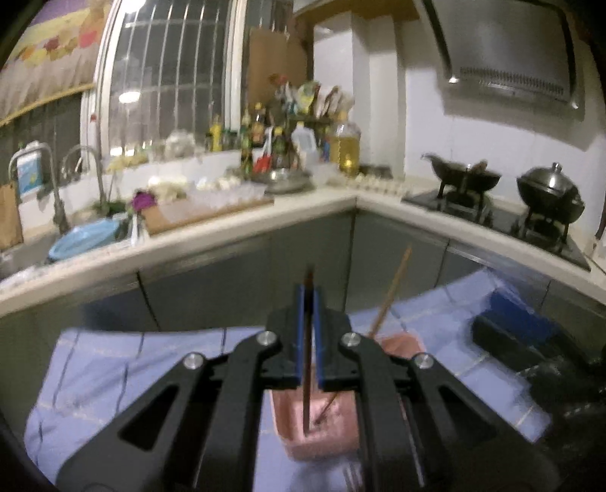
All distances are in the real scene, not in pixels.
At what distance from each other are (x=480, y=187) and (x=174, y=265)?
1.003 meters

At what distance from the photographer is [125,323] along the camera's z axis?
0.416 metres

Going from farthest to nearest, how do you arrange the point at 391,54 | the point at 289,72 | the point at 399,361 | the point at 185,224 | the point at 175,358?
the point at 289,72
the point at 391,54
the point at 185,224
the point at 175,358
the point at 399,361

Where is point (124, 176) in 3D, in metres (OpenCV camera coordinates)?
(-0.746, -0.258, 0.717)

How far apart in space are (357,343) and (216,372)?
0.051 metres

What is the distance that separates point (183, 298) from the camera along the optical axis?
518 mm

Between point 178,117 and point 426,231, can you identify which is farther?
point 178,117

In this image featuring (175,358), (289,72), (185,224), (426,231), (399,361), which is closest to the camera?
(399,361)

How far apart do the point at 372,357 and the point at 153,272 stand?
0.542 meters

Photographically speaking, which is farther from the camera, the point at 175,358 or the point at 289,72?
the point at 289,72

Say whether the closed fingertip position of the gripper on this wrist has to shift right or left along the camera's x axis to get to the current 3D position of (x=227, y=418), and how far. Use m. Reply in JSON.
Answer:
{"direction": "left", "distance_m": 0.020}

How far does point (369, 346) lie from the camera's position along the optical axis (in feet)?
0.242

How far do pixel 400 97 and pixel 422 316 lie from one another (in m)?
1.125

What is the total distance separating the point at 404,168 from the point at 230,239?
1.046 metres

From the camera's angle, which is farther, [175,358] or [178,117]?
[178,117]

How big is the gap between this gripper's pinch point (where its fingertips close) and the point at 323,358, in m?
0.060

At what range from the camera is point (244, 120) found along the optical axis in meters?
1.075

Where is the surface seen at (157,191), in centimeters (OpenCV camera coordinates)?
(-56.5, -18.4, 74.4)

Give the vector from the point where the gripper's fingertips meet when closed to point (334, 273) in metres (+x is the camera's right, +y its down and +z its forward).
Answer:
(0.108, 0.099, 0.783)

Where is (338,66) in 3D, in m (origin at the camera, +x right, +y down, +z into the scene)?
(0.175, -0.951, 1.016)

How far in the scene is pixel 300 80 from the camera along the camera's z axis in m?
1.194

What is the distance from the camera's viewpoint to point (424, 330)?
14.89 inches

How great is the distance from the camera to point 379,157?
118.5 cm

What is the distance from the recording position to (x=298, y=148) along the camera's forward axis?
1016 millimetres

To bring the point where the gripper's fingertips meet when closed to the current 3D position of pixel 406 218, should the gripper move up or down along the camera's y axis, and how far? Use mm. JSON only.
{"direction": "up", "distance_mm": 103}

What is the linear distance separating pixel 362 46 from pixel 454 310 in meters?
1.331

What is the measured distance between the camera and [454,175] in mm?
684
